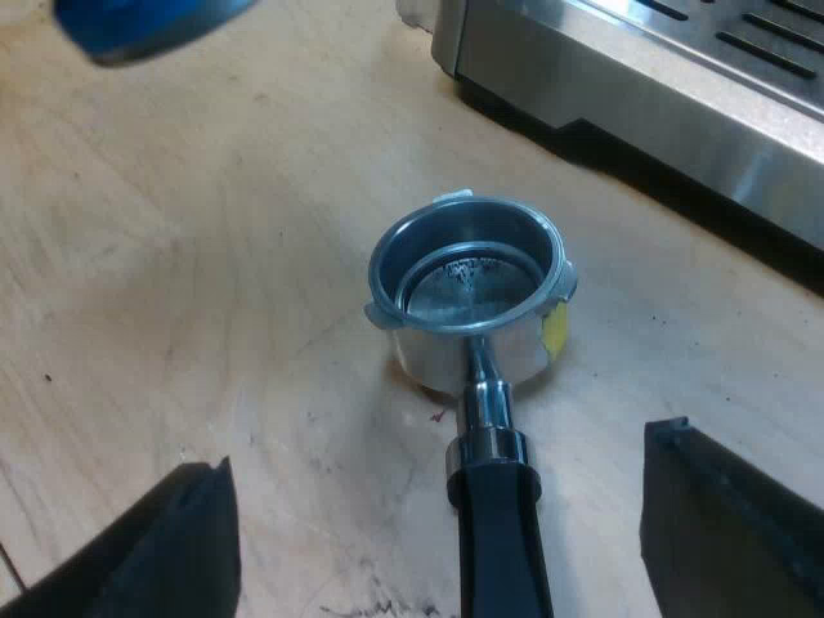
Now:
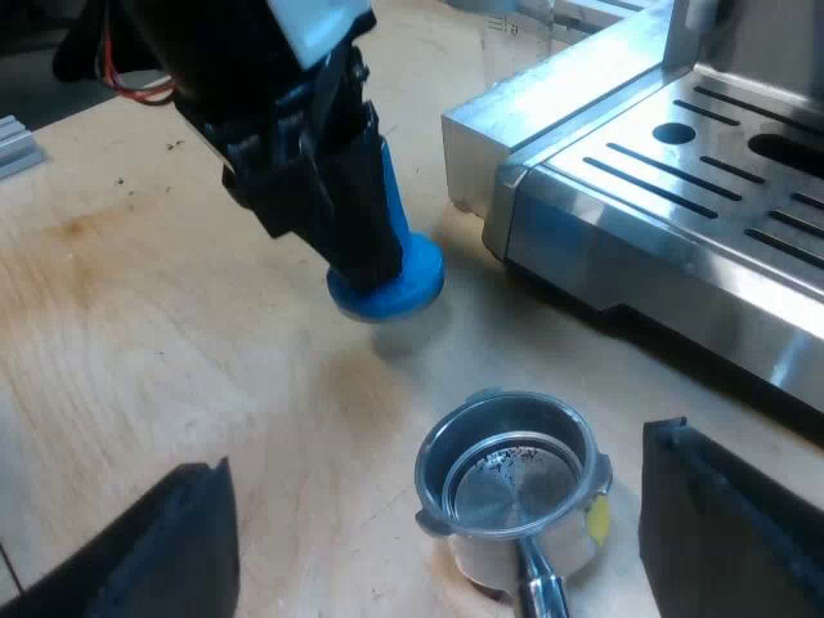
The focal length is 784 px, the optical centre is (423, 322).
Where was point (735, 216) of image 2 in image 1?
[706, 19]
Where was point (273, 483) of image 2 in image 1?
[202, 309]
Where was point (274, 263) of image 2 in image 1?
[201, 80]
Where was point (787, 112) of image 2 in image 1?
out of view
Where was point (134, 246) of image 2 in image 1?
[44, 61]
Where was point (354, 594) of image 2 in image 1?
[288, 417]
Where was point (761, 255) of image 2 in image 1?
[732, 59]
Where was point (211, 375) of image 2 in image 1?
[132, 198]
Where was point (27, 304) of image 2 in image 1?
out of view
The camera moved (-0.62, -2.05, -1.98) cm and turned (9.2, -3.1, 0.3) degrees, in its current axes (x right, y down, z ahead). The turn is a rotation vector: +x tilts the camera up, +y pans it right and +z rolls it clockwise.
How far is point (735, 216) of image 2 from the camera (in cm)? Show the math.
Match in image 1: (706, 19)
Lens distortion: small
With the camera's turn undone = (706, 19) rotated by (-9.2, 3.1, -0.3) degrees = (739, 150)
Disparity in y = 150 - 216 = -66 px
Pixels from centre = 150 - 322 = -172 px
Depth = (focal length * move down - pixels from centre * move ahead) / disparity = (784 * (-2.05) - (-172) * (-1.98)) / (-66) = (-1607.2 - 340.56) / (-66) = -1947.76 / (-66) = 29.5 cm
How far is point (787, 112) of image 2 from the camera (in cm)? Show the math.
Match in image 1: out of view, so can't triangulate
Depth by eye: about 35.3 cm
